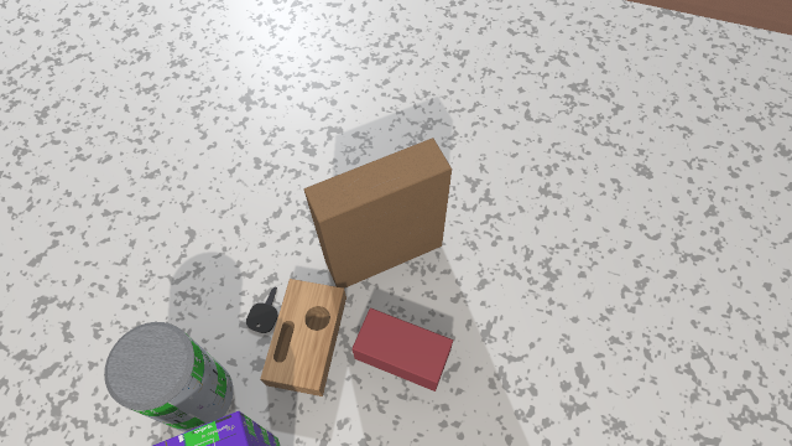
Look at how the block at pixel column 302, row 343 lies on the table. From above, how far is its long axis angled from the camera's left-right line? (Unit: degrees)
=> approx. 79 degrees
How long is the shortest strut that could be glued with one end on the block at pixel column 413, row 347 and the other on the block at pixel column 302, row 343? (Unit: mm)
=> approx. 21 mm
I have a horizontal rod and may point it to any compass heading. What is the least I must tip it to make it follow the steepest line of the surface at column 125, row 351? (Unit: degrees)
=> approx. 0 degrees
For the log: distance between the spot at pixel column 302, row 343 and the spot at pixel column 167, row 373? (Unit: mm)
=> approx. 134 mm
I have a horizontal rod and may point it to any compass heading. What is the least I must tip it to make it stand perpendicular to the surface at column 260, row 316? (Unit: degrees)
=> approx. 90 degrees
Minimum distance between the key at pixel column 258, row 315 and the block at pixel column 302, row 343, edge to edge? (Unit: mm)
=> approx. 8 mm
